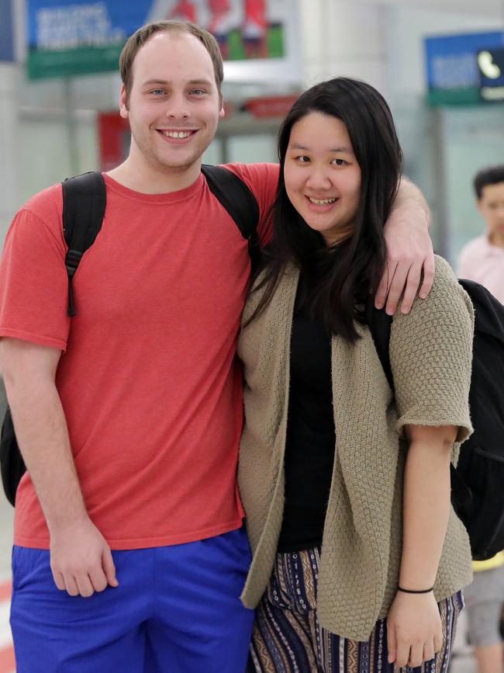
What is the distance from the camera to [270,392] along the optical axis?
2.50 m

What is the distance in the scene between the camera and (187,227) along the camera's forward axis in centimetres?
253

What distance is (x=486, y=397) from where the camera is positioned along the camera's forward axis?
98.9 inches

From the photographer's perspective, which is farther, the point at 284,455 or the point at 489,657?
the point at 489,657

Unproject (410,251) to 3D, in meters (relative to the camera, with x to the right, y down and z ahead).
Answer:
(0.36, -0.20, 2.36)

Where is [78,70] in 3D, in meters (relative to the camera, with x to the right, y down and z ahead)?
(-1.30, -2.00, 7.71)

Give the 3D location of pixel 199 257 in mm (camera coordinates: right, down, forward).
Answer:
(-129, -194, 2523)

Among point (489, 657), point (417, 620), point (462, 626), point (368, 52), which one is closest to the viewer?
point (417, 620)

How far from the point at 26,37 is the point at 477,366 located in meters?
6.61

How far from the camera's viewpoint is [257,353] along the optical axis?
98.8 inches

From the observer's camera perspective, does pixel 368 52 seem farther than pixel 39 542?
Yes

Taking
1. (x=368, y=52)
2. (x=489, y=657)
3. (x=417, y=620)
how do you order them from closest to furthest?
1. (x=417, y=620)
2. (x=489, y=657)
3. (x=368, y=52)

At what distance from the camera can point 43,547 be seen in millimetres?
2465

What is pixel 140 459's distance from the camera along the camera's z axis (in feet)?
8.07

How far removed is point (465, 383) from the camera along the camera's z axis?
2318 mm

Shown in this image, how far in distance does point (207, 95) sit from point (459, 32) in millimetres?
12384

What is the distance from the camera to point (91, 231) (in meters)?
2.43

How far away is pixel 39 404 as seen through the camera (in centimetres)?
237

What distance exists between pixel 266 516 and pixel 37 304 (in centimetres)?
76

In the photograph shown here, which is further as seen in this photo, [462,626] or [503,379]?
[462,626]

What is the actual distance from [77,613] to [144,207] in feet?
3.23

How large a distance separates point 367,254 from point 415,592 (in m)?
0.79

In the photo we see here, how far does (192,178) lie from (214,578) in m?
0.99
